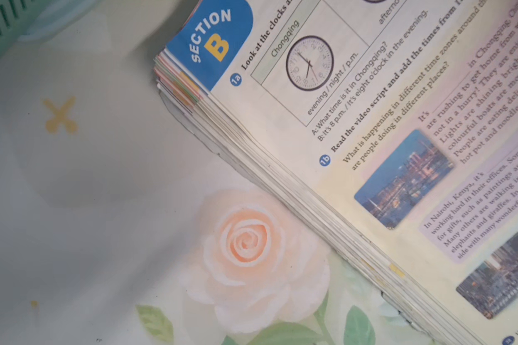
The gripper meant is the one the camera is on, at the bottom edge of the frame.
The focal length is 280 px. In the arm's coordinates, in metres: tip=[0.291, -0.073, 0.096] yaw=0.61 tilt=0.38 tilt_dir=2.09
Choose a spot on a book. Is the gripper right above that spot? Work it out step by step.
Book: at (367, 66)
Going straight down, the gripper lands at: (256, 255)
Error right in the image ≈ 0.054 m
Error up in the image ≈ 0.100 m
Image right, in the arm's axes = (cos(yaw), sin(yaw)) = (cos(0.61), sin(0.61)) = (0.820, 0.573)
Image up, in the arm's axes = (-sin(yaw), cos(yaw)) = (-0.573, 0.820)
Move = error right × image right + error up × image up = 0.054 × (0.820, 0.573) + 0.100 × (-0.573, 0.820) = (-0.013, 0.113) m
New position = tip + move = (0.291, -0.073) + (-0.013, 0.113) = (0.278, 0.040) m
Length of the move = √((-0.013)² + 0.113²) = 0.114 m
Lined up (within 0.02 m)? 0.114 ≥ 0.02, so no
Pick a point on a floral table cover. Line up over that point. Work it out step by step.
Floral table cover: at (79, 251)
Going straight down, the gripper lands at: (256, 255)
Error right in the image ≈ -0.111 m
Error up in the image ≈ 0.004 m
Image right, in the arm's axes = (cos(yaw), sin(yaw)) = (cos(0.61), sin(0.61)) = (0.820, 0.573)
Image up, in the arm's axes = (-sin(yaw), cos(yaw)) = (-0.573, 0.820)
Move = error right × image right + error up × image up = -0.111 × (0.820, 0.573) + 0.004 × (-0.573, 0.820) = (-0.093, -0.060) m
New position = tip + move = (0.291, -0.073) + (-0.093, -0.060) = (0.198, -0.133) m
Length of the move = √((-0.093)² + (-0.060)²) = 0.111 m
Lined up to begin with (within 0.02 m)? 0.111 ≥ 0.02, so no
